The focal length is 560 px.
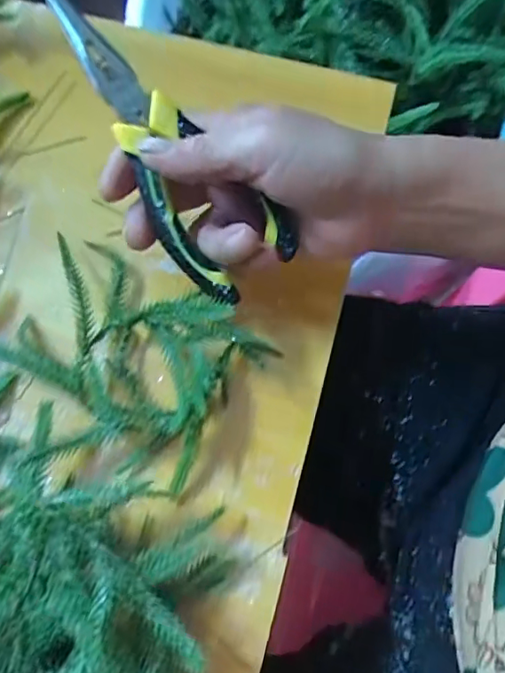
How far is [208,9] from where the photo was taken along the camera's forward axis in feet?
1.807

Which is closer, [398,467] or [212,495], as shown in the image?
[212,495]

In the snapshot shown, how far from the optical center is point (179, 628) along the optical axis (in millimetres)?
228

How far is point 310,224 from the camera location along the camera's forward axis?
0.262 metres

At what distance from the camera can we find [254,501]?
11.49 inches

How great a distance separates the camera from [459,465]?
352 millimetres

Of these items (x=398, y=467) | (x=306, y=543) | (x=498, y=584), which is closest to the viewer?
(x=498, y=584)

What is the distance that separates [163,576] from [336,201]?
18.4 centimetres

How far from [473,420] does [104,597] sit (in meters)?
0.244

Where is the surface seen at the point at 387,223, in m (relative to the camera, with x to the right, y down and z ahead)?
(0.062, -0.052, 0.259)

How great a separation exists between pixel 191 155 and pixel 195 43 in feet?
0.549

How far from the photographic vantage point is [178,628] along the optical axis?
0.747 ft

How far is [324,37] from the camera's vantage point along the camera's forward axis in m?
0.475

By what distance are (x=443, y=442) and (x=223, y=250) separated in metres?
0.200

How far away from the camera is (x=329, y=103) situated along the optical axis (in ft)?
1.195

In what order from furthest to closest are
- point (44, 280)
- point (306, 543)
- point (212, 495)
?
1. point (306, 543)
2. point (44, 280)
3. point (212, 495)

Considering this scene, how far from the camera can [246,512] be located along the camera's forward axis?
28.9 centimetres

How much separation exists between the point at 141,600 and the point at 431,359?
232 millimetres

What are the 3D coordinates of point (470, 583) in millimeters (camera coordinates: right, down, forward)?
(104, 118, 266)

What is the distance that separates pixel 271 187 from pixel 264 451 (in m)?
0.138

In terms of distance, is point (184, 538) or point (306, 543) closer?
point (184, 538)

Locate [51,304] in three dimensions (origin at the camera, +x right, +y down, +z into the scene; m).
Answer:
(-0.114, -0.018, 0.319)

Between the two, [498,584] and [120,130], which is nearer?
[498,584]
